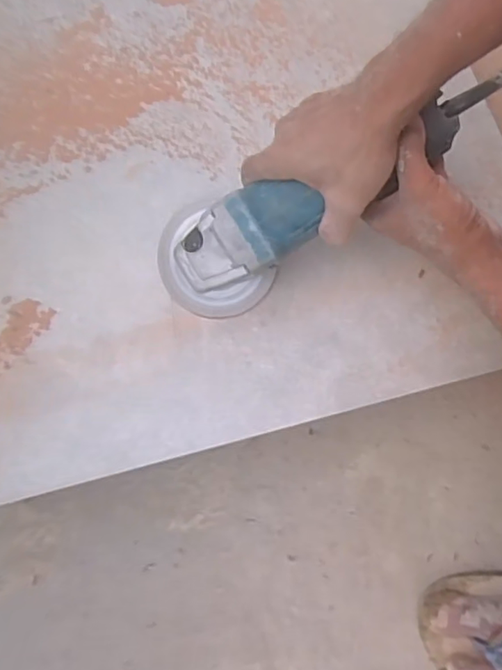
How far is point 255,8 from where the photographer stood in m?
0.553

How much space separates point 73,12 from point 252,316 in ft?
1.331

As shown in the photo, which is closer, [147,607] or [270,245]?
[270,245]

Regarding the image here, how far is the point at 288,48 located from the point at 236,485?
450 millimetres

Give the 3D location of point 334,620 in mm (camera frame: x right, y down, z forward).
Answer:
(79, 247, 553)

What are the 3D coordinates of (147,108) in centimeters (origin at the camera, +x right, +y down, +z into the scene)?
(-10.6, -23.4, 54.5)

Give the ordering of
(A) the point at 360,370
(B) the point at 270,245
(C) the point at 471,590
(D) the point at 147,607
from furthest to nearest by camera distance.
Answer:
(D) the point at 147,607
(C) the point at 471,590
(A) the point at 360,370
(B) the point at 270,245

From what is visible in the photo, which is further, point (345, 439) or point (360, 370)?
point (345, 439)

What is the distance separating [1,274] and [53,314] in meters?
0.067

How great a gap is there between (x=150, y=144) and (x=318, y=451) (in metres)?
0.348

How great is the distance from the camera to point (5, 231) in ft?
1.780

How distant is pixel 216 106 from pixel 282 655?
51.4cm

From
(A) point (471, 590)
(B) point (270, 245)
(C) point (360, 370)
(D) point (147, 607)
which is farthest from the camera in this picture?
(D) point (147, 607)

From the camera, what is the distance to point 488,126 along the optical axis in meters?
0.491

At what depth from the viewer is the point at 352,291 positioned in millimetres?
490

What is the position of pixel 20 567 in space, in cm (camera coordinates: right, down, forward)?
(-21.4, 20.9, 60.3)

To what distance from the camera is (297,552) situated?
1.862 feet

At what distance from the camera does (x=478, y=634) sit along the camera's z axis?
1.645 ft

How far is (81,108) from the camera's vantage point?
0.554m

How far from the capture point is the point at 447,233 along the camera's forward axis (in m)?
0.369

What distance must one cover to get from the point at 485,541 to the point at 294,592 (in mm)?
182

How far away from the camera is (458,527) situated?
0.546 m

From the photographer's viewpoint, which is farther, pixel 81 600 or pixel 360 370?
pixel 81 600
